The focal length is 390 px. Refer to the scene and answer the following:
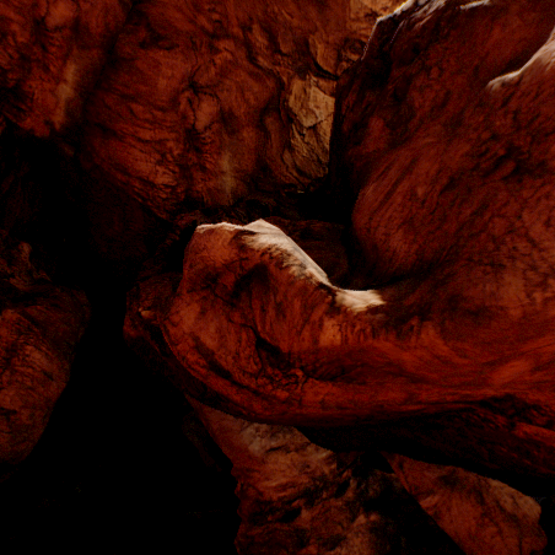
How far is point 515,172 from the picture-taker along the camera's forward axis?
4.38m

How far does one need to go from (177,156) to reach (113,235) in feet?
12.9

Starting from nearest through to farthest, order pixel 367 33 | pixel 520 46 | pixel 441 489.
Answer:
1. pixel 520 46
2. pixel 441 489
3. pixel 367 33

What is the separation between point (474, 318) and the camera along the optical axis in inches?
158

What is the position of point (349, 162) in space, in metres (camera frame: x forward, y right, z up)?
(8.33, 1.45, 2.40)

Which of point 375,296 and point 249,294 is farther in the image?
point 249,294

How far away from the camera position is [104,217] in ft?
45.5

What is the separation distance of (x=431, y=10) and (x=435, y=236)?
4317mm

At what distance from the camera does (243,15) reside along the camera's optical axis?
39.9 feet

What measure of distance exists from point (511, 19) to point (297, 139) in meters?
9.36

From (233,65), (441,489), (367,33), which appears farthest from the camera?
(367,33)

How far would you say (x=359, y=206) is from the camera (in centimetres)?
615

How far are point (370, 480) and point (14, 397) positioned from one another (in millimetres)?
12411

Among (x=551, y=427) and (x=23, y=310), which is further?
(x=23, y=310)

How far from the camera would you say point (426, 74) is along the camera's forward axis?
20.2ft

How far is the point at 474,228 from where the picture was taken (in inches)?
175

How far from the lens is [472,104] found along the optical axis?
16.7 ft

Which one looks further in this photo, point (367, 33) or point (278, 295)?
point (367, 33)

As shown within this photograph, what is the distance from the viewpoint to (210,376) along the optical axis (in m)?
7.00

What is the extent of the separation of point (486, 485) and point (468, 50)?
33.2ft

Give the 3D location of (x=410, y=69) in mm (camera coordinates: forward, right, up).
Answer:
(6649, 2145, 3423)

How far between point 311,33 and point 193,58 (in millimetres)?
4175

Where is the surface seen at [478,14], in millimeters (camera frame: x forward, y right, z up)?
(5731, 2757, 3677)
